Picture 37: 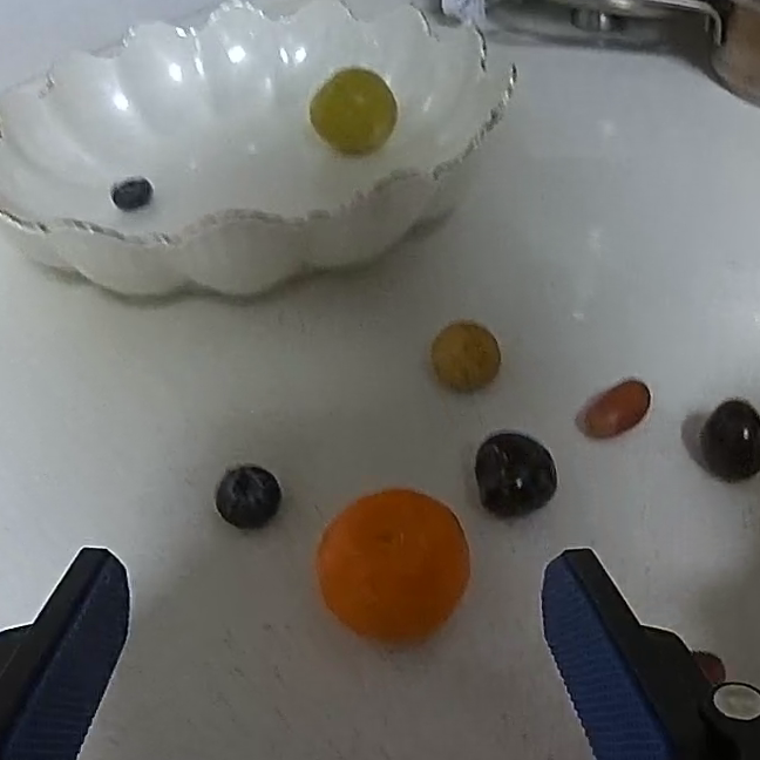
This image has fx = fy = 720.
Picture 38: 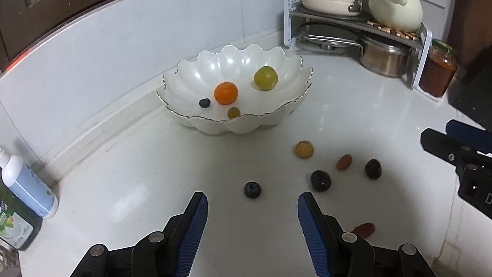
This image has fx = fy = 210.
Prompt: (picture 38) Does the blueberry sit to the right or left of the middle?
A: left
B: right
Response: B: right

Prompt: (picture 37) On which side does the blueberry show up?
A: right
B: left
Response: B: left

